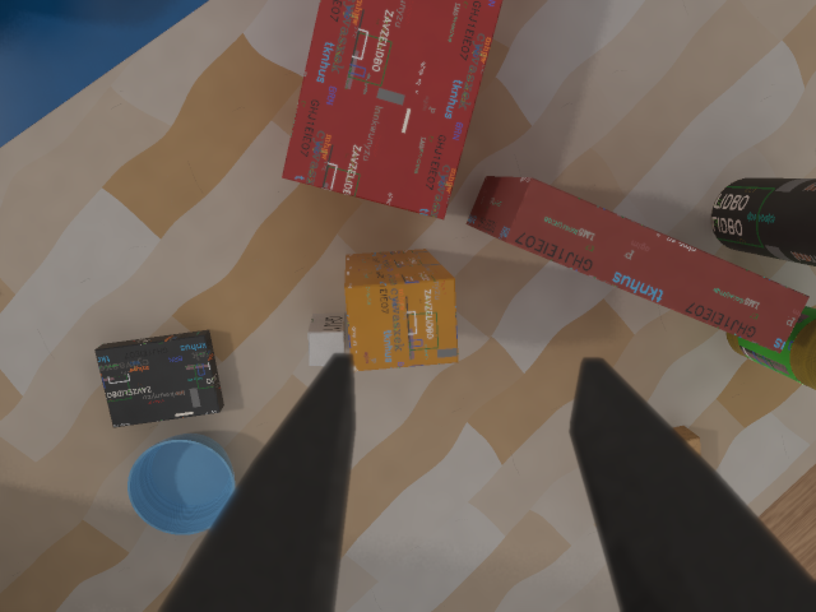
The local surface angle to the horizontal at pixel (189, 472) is 0 degrees.
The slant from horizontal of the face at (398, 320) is 0 degrees.
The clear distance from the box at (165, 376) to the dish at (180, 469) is 1.2 cm.
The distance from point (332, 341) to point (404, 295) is 9.4 cm.
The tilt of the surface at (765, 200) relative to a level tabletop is 90 degrees.
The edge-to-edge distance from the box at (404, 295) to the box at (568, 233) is 3.3 cm.
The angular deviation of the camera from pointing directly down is 13 degrees.
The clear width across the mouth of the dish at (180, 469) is 6.9 cm.
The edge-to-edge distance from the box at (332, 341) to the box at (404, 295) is 0.5 cm.
